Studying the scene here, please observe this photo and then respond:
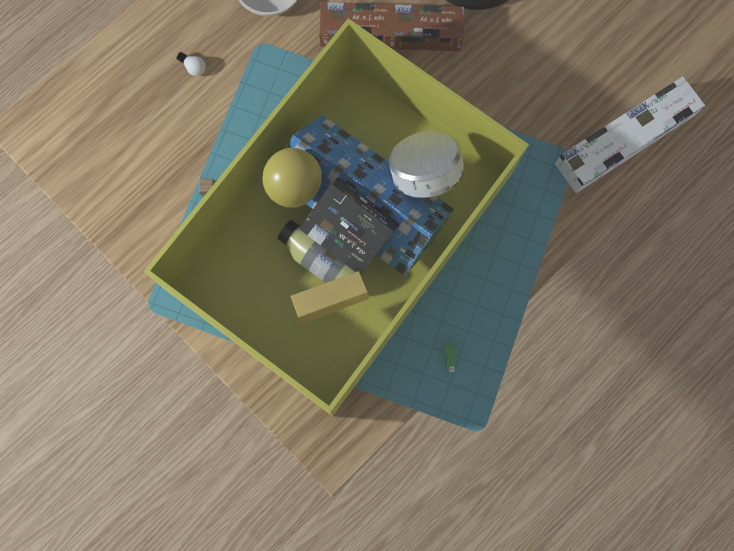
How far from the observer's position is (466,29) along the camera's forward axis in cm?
118.2

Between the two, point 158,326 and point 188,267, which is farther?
point 158,326

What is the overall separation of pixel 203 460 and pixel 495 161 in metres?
1.01

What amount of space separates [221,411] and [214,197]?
2.998 feet

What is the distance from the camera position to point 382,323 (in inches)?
43.45

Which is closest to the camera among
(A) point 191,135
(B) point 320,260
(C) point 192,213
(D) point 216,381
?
(C) point 192,213

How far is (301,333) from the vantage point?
1.10m

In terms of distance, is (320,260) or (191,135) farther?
(191,135)

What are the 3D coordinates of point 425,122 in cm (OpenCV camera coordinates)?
(7.5, -19.8, 115.3)

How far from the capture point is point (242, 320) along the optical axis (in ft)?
3.62

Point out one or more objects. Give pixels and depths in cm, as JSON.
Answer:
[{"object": "plug", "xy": [450, 357], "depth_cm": 109.3}, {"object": "box", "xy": [398, 24], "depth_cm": 114.1}]

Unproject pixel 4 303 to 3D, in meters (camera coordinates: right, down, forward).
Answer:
(-0.766, 0.060, 1.888)

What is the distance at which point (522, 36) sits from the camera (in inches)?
46.52

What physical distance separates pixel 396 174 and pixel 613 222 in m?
1.04

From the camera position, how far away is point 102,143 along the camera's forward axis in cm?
114.6

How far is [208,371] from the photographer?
6.128 feet

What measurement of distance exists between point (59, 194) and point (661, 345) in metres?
1.29

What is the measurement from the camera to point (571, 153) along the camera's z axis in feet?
3.64
